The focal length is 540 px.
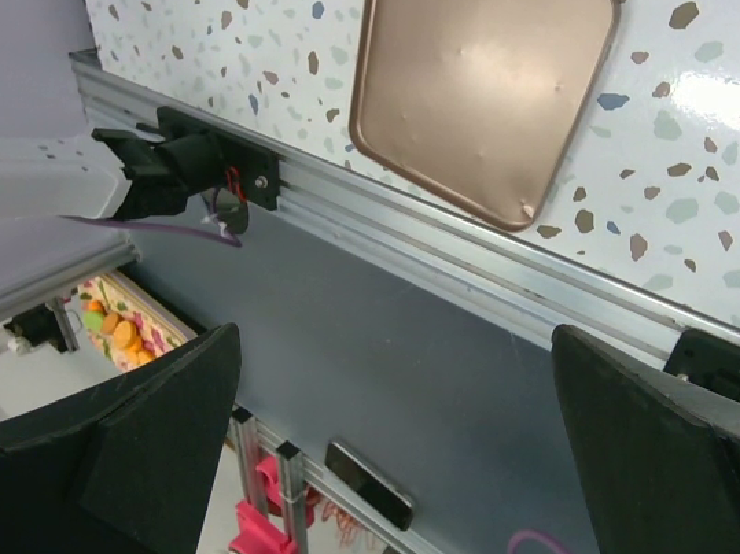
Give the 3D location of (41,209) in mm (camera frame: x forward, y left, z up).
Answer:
(454, 270, 56)

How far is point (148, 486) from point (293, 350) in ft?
2.118

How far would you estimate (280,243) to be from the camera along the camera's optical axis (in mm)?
640

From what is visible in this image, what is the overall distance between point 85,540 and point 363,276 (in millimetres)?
495

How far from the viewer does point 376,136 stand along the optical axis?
0.472 metres

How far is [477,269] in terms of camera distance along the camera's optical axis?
0.470 metres

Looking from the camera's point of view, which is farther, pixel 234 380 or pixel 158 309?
pixel 158 309

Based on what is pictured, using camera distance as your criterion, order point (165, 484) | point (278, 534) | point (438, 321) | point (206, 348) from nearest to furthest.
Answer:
point (165, 484) < point (206, 348) < point (438, 321) < point (278, 534)

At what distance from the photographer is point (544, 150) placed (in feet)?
1.244

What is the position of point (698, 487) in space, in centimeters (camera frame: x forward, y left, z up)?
(7.4, -4.7, -3.0)

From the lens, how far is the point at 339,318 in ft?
2.078

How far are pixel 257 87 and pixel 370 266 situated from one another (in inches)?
8.39

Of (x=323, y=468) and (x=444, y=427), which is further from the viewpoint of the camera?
(x=323, y=468)

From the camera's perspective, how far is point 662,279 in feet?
1.214

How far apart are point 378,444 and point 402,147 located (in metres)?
0.413

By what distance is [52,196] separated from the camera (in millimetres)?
455

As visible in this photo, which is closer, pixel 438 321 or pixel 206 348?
pixel 206 348

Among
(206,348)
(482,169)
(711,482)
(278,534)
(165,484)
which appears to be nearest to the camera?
(711,482)

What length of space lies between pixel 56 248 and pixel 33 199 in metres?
0.459

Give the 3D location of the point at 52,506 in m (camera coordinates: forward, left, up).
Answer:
(0.073, 0.041, -0.030)

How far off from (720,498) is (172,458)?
3.70 inches

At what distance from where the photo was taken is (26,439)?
0.074 metres

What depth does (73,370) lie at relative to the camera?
1731 mm
